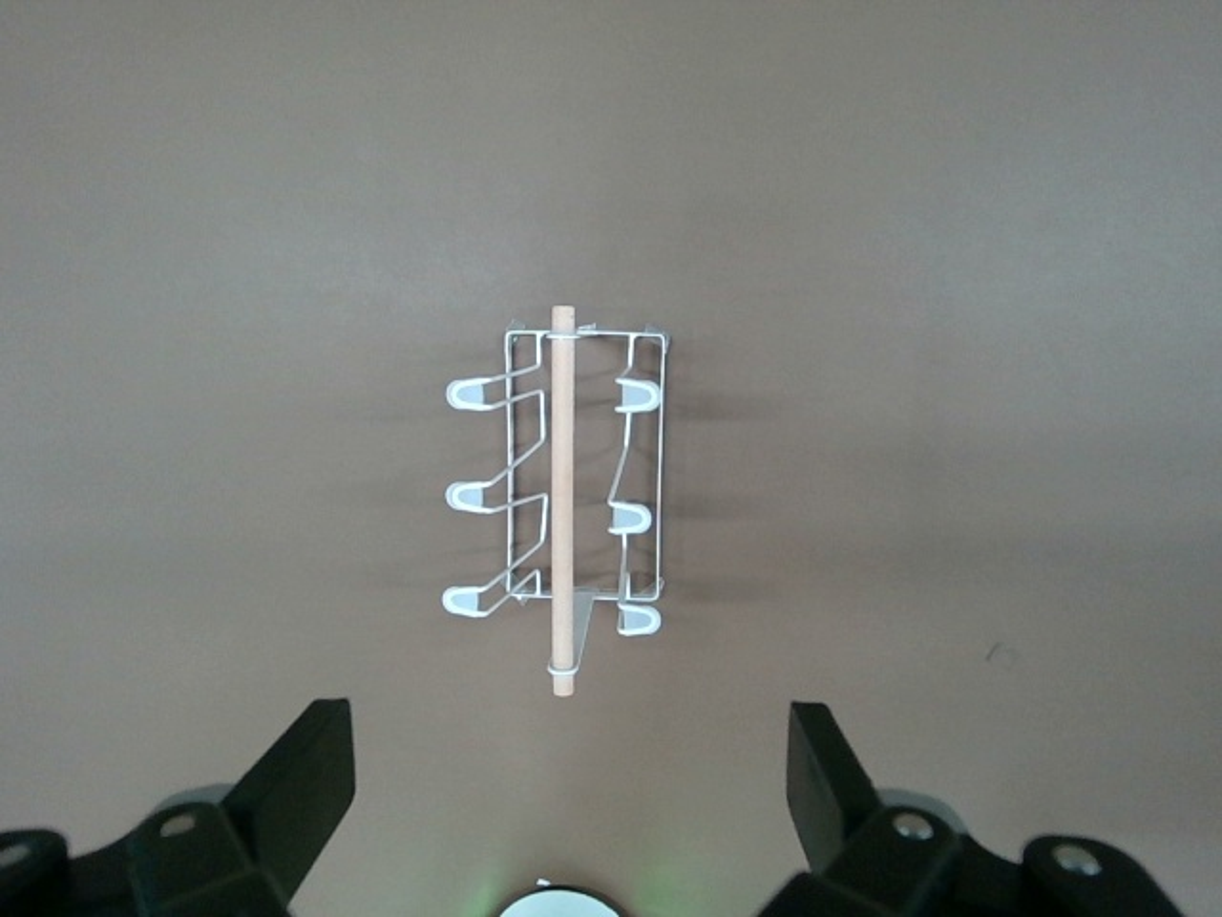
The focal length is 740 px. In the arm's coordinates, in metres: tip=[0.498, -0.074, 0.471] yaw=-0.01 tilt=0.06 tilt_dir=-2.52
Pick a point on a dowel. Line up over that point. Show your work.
Dowel: pixel (562, 314)
Going straight down, the gripper lands at: (626, 501)
Gap right in the image ≈ -0.037 m
Gap up in the image ≈ 0.118 m
Image right, in the arm's axes = (cos(yaw), sin(yaw)) = (cos(-0.01), sin(-0.01)) = (1.000, -0.010)
Image up, in the arm's axes = (-sin(yaw), cos(yaw)) = (0.010, 1.000)
Move = gap right · image right + gap up · image up = -0.037 · (1.000, -0.010) + 0.118 · (0.010, 1.000) = (-0.036, 0.118) m
Target = tip + move = (0.498, -0.074) + (-0.036, 0.118) = (0.462, 0.044) m
Length of the move = √((-0.036)² + 0.118²) = 0.123 m
Lined up already (within 0.02 m)? 0.123 ≥ 0.02, so no
